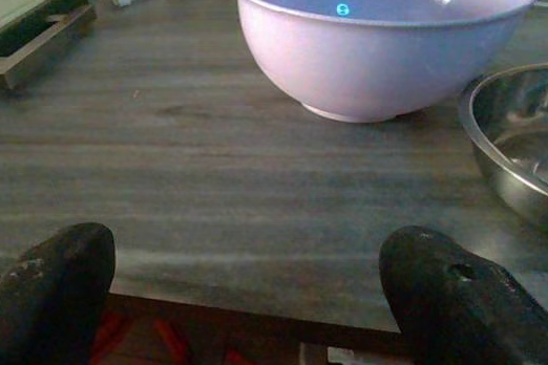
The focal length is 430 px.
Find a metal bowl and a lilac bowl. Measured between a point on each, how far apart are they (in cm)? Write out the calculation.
Metal bowl: pixel (507, 108), depth ≈ 19.5 cm
Lilac bowl: pixel (364, 47), depth ≈ 16.4 cm
Difference in the image plane ≈ 7.8 cm
Depth difference = 19.5 - 16.4 = 3.1 cm
Distance = sqrt(difference in the image plane^2 + depth difference^2) = sqrt(7.8^2 + 3.1^2) = 8.4 cm
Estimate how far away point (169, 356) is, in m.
0.844
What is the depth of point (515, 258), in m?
0.151
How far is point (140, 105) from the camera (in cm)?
24.3
